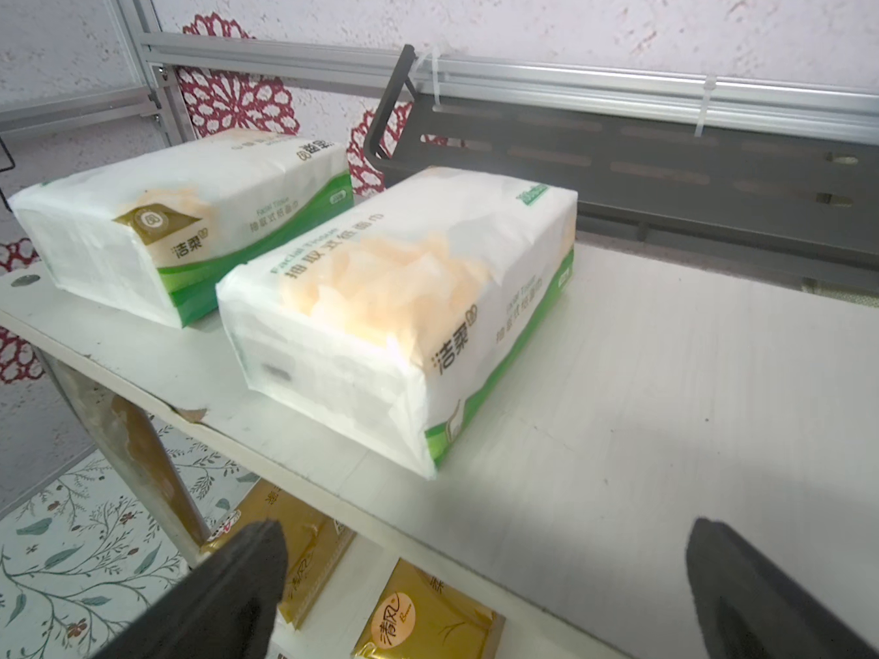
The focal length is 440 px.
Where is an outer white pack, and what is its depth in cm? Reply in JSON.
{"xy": [380, 320], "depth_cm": 12.7}
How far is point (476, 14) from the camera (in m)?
0.410
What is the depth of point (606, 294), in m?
0.241
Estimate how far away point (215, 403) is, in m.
0.177
